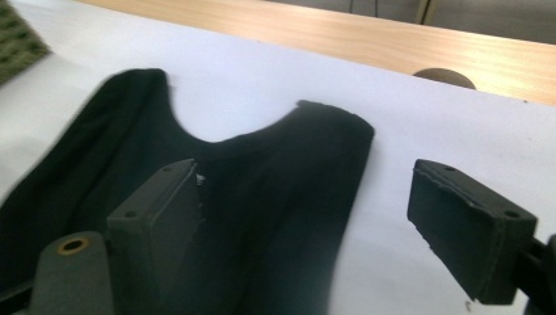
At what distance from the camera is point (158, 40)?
0.276 m

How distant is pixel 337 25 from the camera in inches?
11.43

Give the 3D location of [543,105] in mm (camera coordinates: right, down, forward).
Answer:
(168, -32, 178)

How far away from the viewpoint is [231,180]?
0.564 ft

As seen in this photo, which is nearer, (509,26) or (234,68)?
(234,68)

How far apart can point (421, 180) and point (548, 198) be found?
0.381 feet

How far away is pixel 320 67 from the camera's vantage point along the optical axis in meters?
0.224

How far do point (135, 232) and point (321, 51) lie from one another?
9.74 inches

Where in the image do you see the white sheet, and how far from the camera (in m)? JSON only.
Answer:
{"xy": [405, 124], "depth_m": 0.182}

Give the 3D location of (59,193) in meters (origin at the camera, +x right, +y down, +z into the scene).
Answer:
(-0.138, 0.023, 0.179)

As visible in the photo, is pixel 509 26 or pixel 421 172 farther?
pixel 509 26

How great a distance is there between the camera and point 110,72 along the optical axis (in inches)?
10.01

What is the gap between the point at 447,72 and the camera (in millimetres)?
233

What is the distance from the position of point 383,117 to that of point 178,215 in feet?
0.493

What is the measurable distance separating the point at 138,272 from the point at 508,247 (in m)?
0.079

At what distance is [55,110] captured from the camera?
0.763 feet

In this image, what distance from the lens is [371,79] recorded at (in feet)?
0.687

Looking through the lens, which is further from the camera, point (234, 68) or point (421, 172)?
point (234, 68)
